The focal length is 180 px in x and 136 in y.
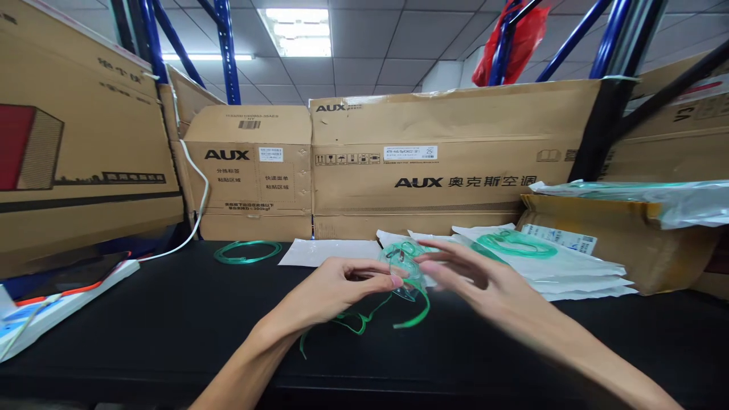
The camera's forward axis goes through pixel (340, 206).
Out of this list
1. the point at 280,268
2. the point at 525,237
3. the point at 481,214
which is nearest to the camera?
the point at 280,268

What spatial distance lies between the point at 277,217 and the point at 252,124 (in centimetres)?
36.5

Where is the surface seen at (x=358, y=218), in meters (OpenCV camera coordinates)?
(0.054, 0.048, 0.539)

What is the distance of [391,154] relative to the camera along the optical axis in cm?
48.8

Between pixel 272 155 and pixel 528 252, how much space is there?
693mm

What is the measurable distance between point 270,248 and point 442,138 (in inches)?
24.15

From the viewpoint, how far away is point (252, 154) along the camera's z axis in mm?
500

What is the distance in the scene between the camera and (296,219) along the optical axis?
548 millimetres

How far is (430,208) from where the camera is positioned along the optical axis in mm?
526

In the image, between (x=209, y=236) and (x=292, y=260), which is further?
(x=209, y=236)

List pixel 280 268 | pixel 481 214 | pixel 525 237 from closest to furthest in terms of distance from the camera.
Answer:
1. pixel 280 268
2. pixel 525 237
3. pixel 481 214

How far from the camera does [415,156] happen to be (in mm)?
485

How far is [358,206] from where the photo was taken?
0.528m

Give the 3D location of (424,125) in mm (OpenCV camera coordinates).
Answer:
(221, -281, 475)

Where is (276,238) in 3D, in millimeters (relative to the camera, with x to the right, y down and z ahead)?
(-203, 135, 561)

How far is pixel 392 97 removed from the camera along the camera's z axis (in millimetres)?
493

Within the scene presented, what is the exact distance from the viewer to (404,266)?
0.744 feet

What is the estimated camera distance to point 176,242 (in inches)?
21.16

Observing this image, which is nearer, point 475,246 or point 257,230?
point 475,246

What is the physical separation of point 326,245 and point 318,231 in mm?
68

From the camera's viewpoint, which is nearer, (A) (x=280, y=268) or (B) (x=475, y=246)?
(A) (x=280, y=268)

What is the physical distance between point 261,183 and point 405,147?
0.424 metres

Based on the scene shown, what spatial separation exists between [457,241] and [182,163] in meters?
0.847
